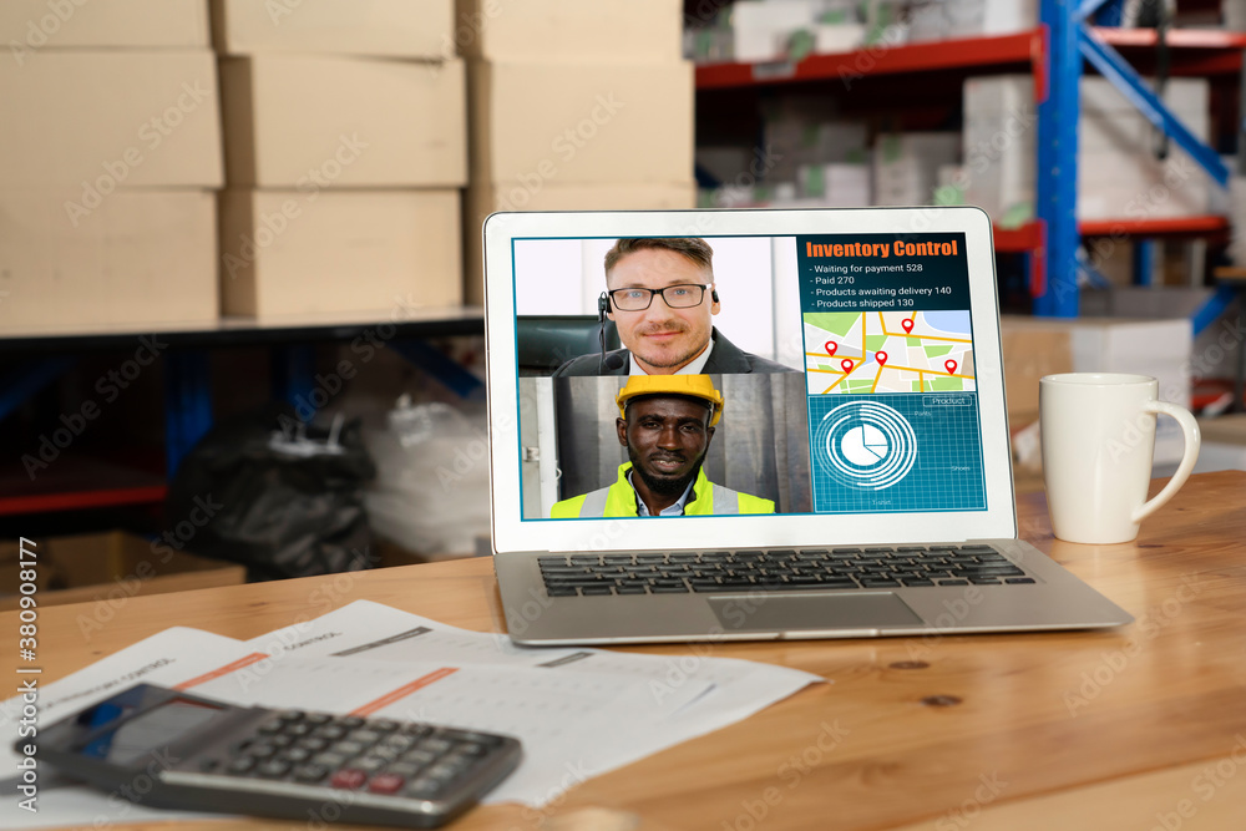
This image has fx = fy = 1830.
how far between the laptop @ column 788, row 431 and the laptop keyboard @ column 776, row 571
(in centimetres) A rough figure will do.
Answer:
10cm
What's the end-to-end length of the laptop keyboard @ column 776, row 571? (in centimetres) A rough figure will do.
Answer:
27cm
Find the distance between the laptop keyboard @ column 776, row 571 and the camera. (in centimetres) A rough figure will do.
Answer:
101cm
